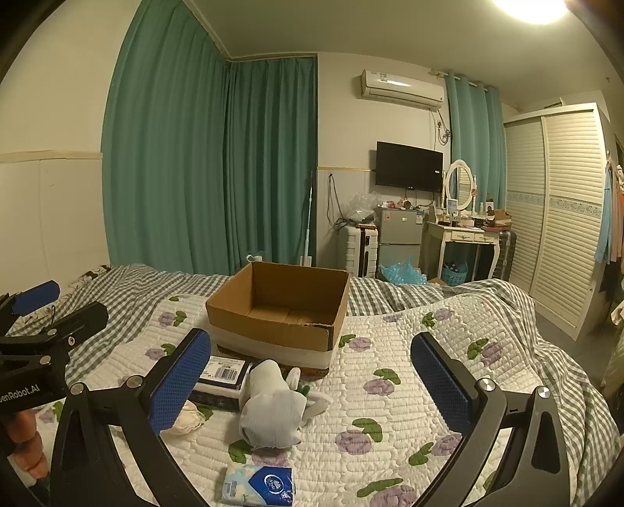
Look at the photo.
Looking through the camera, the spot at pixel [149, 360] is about 34.8 centimetres away.
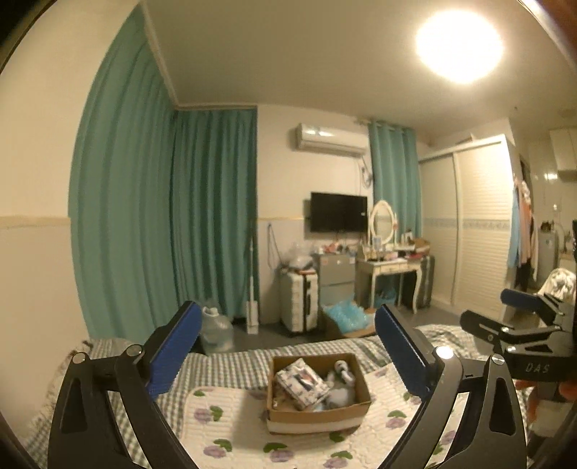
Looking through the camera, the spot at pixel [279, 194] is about 231.5 centimetres away.
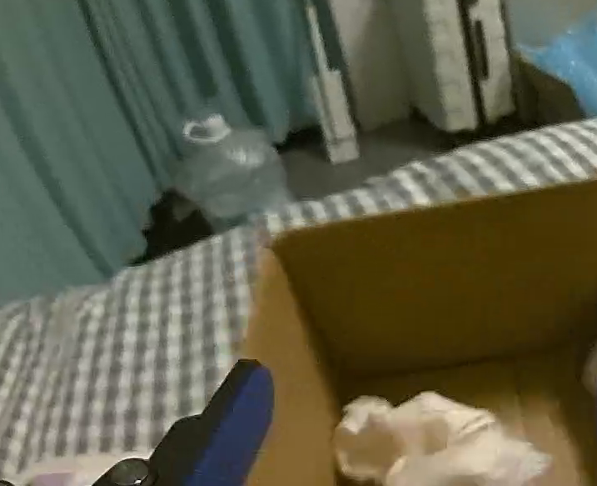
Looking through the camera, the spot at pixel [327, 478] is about 20.7 centimetres away.
